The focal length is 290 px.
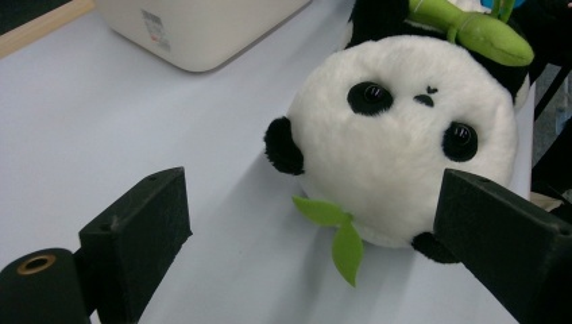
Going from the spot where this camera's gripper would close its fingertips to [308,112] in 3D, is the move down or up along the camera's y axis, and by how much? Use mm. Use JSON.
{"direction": "up", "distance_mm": 34}

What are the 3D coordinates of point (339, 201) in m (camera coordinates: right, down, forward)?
(0.030, 0.022, 0.158)

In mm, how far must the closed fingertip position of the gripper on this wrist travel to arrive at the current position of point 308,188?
61

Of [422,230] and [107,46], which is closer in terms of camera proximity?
[422,230]

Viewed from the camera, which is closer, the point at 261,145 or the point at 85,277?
the point at 85,277

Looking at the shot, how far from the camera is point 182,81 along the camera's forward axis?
0.292m

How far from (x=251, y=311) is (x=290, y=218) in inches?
2.66

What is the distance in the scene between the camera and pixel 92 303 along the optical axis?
0.063 meters

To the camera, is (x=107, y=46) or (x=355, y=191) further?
(x=107, y=46)

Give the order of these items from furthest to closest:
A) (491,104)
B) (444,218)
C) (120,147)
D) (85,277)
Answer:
(120,147) → (491,104) → (444,218) → (85,277)

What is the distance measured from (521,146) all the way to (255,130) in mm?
245

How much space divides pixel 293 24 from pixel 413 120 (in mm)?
275

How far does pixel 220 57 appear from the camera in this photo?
29.3cm

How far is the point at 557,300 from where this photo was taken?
0.059 m

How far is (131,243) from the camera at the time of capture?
0.217ft

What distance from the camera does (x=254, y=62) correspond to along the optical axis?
31.4cm

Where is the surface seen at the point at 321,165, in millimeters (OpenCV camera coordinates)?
(20, 2, 154)

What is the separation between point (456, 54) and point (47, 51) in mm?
384

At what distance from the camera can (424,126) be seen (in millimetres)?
132

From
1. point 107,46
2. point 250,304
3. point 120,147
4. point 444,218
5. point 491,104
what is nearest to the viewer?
point 444,218

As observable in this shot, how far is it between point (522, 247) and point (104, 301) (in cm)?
9.4

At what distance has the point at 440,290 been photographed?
0.633ft

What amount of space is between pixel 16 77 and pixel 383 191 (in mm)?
358

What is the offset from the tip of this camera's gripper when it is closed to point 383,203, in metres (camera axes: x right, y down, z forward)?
(0.039, 0.014, 0.033)

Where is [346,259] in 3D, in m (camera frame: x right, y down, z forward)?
(0.033, 0.053, 0.157)

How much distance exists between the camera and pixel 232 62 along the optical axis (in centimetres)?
31.2

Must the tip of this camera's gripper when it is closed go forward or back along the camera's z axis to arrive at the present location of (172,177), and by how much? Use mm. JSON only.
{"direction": "back", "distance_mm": 26}
